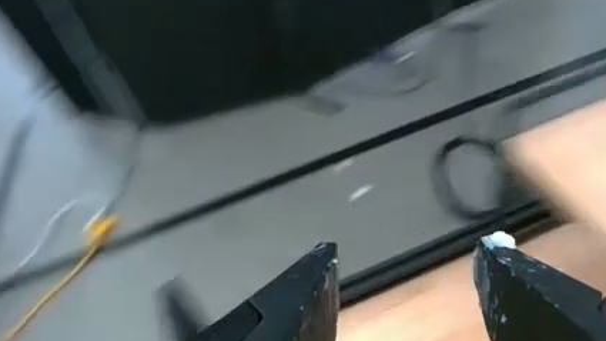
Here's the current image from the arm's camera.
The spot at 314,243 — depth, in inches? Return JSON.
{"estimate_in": 62.4}

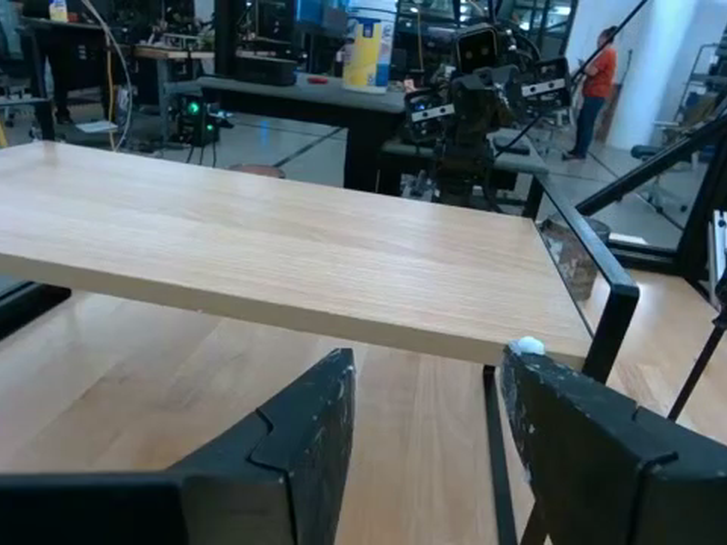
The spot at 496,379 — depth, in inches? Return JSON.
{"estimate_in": 16.3}

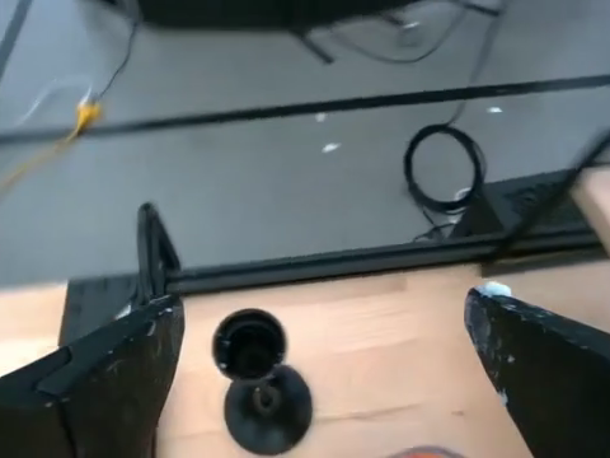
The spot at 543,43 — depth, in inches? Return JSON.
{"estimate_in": 77.1}

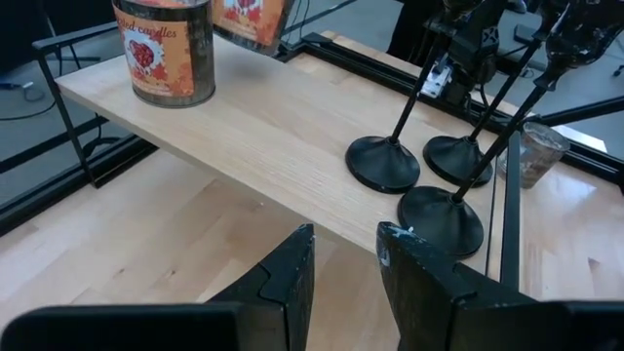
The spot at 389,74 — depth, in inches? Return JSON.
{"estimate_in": 29.0}

